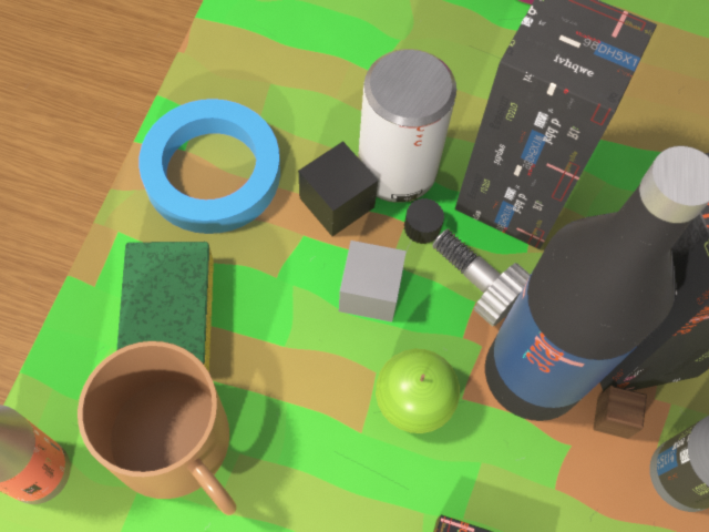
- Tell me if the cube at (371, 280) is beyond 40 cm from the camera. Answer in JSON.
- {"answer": true}
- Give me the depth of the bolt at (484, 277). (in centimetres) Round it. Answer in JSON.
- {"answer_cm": 66}
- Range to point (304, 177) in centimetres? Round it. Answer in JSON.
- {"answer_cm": 68}
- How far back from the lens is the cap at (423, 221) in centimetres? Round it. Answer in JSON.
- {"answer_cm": 69}
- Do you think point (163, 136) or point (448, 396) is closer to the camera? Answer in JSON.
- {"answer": "point (448, 396)"}
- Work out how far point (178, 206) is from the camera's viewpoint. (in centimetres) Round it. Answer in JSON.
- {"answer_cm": 69}
